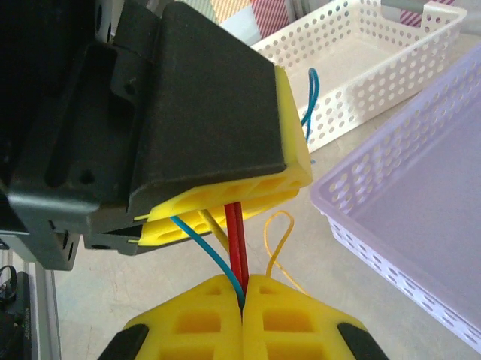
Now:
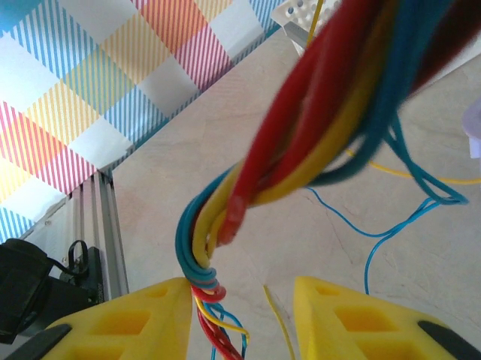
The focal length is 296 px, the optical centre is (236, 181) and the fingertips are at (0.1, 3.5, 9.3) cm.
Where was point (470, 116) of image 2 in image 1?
[314, 190]
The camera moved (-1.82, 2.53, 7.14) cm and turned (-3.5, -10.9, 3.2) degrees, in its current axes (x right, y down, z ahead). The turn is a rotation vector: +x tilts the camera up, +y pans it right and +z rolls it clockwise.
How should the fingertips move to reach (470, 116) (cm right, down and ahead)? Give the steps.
In image 1: (314, 190)
Lens distortion: small
Corrected for the turn = (314, 190) rotated by (3.5, 10.9, -3.2) degrees = (378, 166)
Shift in x = 378 - 470 = -92 px
Pixels from centre = 378 - 236 = 142 px
Depth = (focal length · move right - pixels from centre · move ahead) / shift = (296 · (-1.82) - 142 · 7.14) / (-92) = (-538.72 - 1013.88) / (-92) = -1552.6 / (-92) = 16.9 cm
Right of the camera = (x - centre x) · depth / focal length = (470 - 236) · 16.9 / 296 = 13.4 cm
Down from the camera = (y - centre y) · depth / focal length = (116 - 181) · 16.9 / 296 = -3.7 cm
Offset = (right, down, depth) - fingertips = (13.4, -3.7, 16.9) - (0.1, 3.5, 9.3) = (13.3, -7.2, 7.6) cm
Would the fingertips close on that exact spot? no
